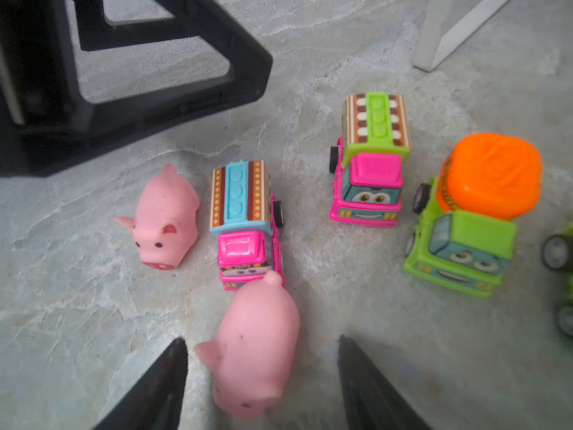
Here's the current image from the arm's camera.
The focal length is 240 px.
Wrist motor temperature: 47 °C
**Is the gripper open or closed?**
The gripper is open.

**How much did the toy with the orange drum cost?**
The photo can't tell.

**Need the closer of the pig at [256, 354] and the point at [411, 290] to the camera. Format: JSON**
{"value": "pig at [256, 354]"}

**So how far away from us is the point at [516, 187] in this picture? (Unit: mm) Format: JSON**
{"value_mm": 84}

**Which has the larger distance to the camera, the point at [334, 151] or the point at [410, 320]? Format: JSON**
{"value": "point at [334, 151]"}

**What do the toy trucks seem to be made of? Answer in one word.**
Plastic

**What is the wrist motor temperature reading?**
47 °C

